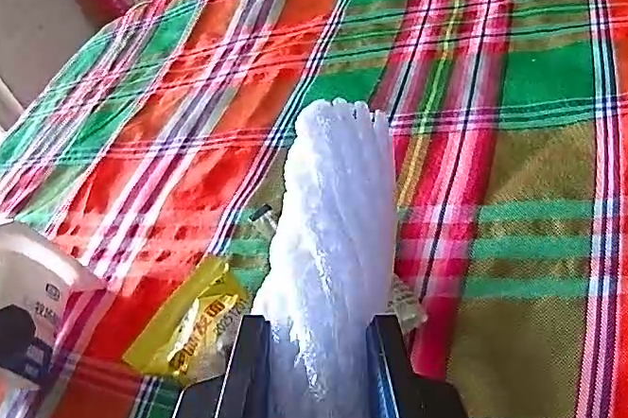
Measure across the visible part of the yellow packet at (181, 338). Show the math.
True span: about 4.6 cm
Edges: (153, 374), (232, 275)
Apparent span = sqrt((232 - 153)^2 + (374 - 275)^2) = 127 px
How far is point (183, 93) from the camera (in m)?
0.37
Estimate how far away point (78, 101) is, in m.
0.44
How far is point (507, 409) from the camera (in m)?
0.15
